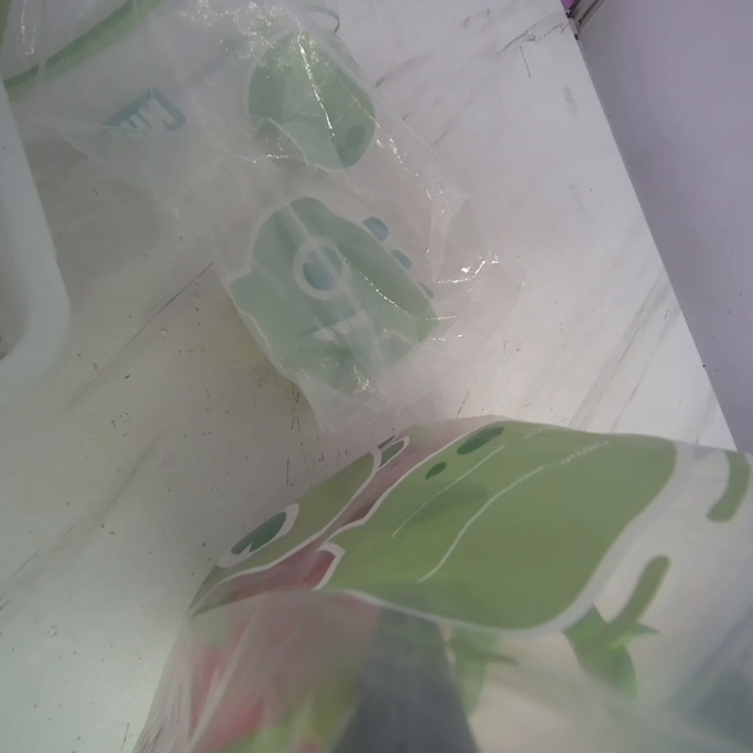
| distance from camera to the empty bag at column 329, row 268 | 0.342 m |
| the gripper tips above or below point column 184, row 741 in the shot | Above |
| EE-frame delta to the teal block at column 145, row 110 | Left 0.184 m; up 0.109 m; forward 0.290 m |
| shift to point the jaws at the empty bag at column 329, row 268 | Left 0.062 m; up 0.008 m |
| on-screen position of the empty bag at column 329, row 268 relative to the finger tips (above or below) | Above |
